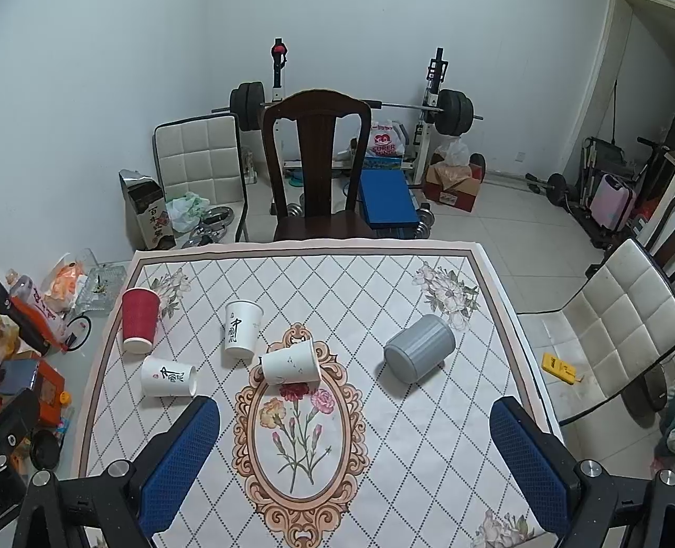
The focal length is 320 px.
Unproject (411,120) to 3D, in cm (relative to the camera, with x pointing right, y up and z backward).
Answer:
(54.2, 117.0, -221.1)

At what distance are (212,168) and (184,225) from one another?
0.973ft

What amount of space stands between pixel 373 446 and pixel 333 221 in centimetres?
107.3

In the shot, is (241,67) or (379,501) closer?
(379,501)

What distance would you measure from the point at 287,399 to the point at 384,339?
0.692 ft

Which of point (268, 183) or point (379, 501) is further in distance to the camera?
point (268, 183)

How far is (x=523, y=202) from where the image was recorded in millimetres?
2415

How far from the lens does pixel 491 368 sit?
1.798 feet

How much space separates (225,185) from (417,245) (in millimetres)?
984

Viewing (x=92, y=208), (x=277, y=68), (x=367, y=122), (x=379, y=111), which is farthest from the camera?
(x=379, y=111)

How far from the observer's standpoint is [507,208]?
2309 mm

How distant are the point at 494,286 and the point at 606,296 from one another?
0.55 metres

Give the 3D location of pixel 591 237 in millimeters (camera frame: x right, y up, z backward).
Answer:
(2148, 377, -2130)

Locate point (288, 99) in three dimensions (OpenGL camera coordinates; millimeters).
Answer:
(-188, 659, -1082)

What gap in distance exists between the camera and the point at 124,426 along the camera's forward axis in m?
0.44

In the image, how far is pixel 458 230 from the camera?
6.672ft

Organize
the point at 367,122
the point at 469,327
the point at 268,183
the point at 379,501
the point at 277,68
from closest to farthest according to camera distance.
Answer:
the point at 379,501 < the point at 469,327 < the point at 367,122 < the point at 277,68 < the point at 268,183

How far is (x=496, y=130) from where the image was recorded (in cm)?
226.3

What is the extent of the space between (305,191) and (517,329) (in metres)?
0.99

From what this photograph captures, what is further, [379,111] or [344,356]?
[379,111]

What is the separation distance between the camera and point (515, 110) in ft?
6.91

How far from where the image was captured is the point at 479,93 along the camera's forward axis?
202.6 cm

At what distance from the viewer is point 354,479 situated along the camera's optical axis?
0.41 metres
